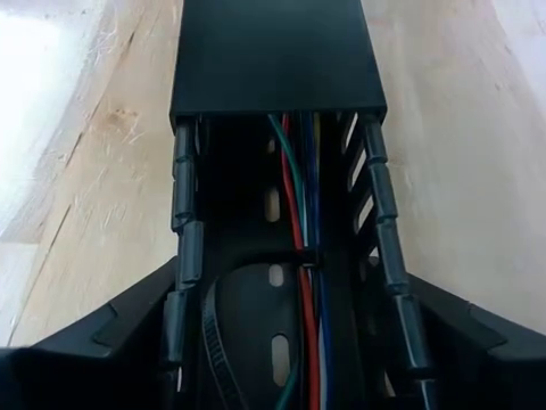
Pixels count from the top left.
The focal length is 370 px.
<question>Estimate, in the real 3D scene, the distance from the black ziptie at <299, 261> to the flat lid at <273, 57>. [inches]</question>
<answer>My estimate is 2.3 in.</answer>
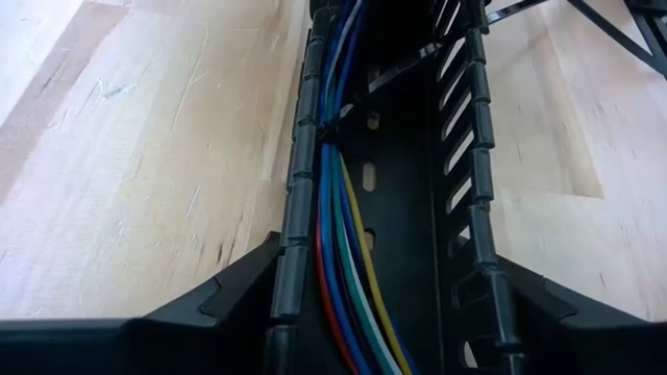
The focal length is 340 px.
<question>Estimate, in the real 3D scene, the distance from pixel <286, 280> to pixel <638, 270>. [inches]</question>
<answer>My estimate is 4.8 in.</answer>
